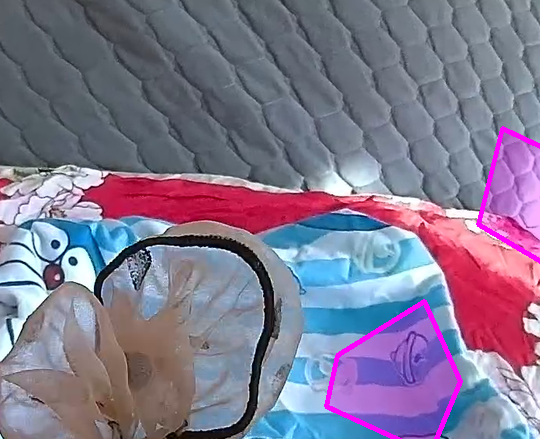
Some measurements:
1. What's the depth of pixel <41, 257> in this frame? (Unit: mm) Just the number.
299
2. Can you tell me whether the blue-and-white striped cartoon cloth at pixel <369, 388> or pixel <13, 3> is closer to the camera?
blue-and-white striped cartoon cloth at pixel <369, 388>
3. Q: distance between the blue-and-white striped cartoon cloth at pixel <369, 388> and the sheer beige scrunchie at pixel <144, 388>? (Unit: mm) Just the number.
255
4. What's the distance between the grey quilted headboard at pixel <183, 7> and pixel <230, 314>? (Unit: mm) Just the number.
477
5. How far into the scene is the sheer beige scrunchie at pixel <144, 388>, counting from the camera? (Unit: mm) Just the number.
90
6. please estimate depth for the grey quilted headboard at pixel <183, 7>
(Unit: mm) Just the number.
493
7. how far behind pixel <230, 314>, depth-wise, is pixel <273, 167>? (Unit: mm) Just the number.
501
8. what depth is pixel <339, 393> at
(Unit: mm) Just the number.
305
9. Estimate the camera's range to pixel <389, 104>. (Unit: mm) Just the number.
609
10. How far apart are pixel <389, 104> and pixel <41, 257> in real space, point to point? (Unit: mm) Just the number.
474
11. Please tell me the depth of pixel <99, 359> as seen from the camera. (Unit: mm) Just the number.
88
